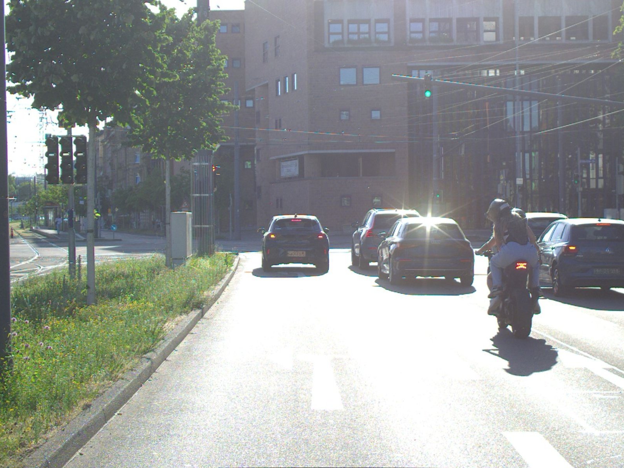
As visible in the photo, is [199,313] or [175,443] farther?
[199,313]

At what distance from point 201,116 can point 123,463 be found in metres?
21.2

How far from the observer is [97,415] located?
9167 mm

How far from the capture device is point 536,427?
955cm

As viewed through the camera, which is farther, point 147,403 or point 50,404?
point 147,403

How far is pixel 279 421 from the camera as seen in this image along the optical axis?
9.82 m

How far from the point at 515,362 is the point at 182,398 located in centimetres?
436

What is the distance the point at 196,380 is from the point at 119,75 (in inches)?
250

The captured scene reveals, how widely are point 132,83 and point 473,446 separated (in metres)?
9.69

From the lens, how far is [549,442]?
29.4 feet

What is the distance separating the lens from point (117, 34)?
1684cm

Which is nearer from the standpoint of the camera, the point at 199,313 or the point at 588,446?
the point at 588,446

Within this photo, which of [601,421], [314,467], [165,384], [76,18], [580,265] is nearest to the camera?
[314,467]

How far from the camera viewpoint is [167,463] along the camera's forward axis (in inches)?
320

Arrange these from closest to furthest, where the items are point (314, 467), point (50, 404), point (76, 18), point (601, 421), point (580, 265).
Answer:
point (314, 467)
point (50, 404)
point (601, 421)
point (76, 18)
point (580, 265)

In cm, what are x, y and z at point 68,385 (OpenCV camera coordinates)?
(-186, 115, 1023)

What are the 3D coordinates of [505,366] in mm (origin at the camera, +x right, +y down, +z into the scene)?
(1947, 1322, 13434)

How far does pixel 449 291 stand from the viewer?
2594cm

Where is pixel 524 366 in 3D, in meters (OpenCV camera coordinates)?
(2.14, 1.33, 13.46)

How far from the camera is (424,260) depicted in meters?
27.3

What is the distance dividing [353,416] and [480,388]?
1943 millimetres

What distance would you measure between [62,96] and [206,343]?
4063mm

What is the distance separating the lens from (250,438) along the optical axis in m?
9.13
